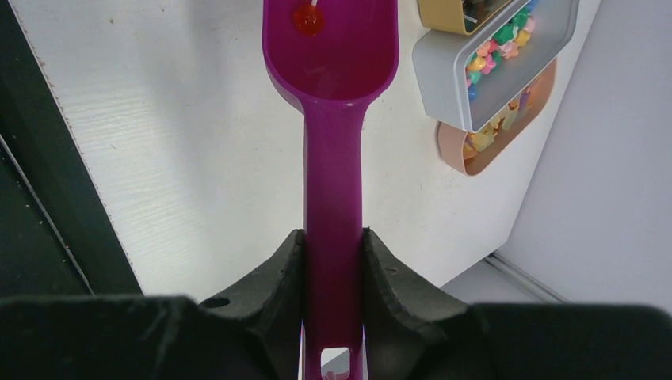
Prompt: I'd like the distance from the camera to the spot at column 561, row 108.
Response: 24.3 inches

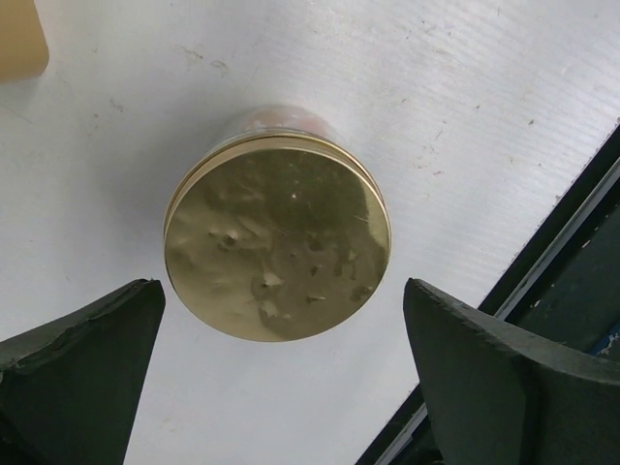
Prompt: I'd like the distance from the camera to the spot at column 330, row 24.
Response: 7.1 inches

